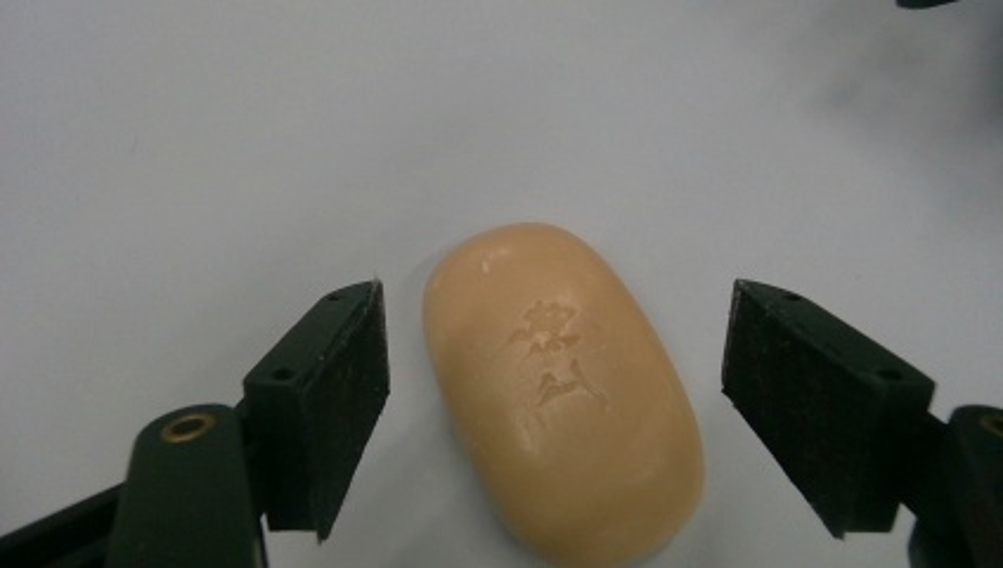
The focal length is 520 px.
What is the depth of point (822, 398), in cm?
7.5
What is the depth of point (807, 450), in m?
0.078
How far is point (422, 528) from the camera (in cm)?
13.7
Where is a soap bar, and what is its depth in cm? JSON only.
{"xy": [561, 386], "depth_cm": 12.8}
